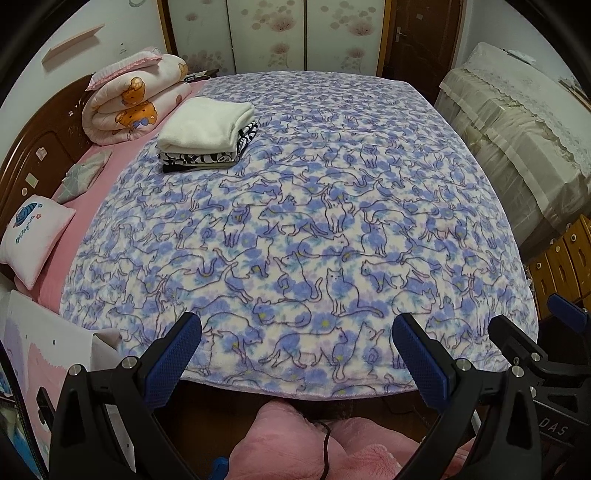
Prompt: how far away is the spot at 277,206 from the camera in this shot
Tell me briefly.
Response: The spot at 277,206 is at a depth of 56.1 cm.

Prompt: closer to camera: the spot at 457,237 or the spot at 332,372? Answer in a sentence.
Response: Looking at the spot at 457,237 and the spot at 332,372, what sits nearer the lens is the spot at 332,372.

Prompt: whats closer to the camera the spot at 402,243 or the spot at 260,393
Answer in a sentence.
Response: Comparing the spot at 402,243 with the spot at 260,393, the nearer to the camera is the spot at 260,393.

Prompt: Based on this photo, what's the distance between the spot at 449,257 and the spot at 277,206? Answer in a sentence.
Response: Taking depth into account, the spot at 449,257 and the spot at 277,206 are 46.3 cm apart.

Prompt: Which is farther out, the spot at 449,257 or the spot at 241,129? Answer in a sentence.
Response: Of the spot at 449,257 and the spot at 241,129, the one sitting further away is the spot at 241,129.

